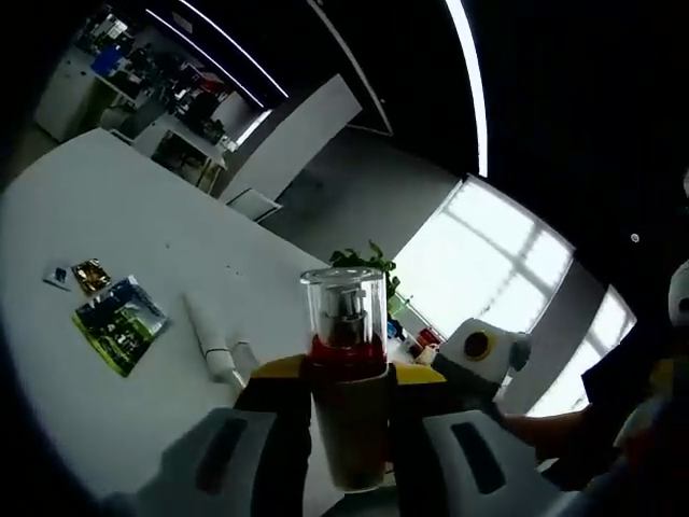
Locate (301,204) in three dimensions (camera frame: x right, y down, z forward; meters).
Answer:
(-0.768, -0.866, 3.559)

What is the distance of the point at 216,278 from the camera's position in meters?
0.50

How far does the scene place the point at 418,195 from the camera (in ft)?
9.22

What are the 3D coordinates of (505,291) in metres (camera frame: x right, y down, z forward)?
(1.692, 0.365, 2.024)

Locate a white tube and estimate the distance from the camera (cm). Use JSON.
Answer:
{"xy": [210, 345], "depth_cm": 29.2}

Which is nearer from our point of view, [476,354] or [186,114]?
[476,354]

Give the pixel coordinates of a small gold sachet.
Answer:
(90, 276)

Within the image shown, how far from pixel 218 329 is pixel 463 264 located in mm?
2507

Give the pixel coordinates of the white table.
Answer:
(129,205)

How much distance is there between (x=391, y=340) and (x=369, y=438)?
1.24m

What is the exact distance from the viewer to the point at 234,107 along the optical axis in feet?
14.85

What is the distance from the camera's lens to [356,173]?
3.32 meters

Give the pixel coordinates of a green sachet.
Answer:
[121, 323]

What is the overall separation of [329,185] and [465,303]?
101.28 inches

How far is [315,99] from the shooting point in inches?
93.48

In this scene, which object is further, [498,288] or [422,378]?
[498,288]

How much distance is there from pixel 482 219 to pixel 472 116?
1231 mm

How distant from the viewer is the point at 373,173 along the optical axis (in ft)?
10.51

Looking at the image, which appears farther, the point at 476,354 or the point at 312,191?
the point at 312,191

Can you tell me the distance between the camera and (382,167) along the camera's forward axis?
10.433 feet

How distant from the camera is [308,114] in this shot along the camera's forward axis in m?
2.47
